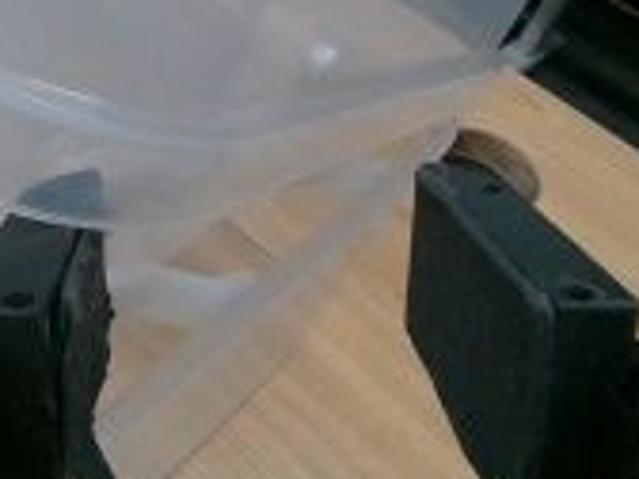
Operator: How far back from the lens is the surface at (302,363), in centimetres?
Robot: 27.9 cm
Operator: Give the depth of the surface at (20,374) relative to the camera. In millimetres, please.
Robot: 71 mm
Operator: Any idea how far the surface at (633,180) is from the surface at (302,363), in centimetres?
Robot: 21.6 cm
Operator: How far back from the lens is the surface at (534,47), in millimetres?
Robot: 1717 mm
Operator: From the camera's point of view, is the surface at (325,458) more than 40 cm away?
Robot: no
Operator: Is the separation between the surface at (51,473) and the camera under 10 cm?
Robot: yes
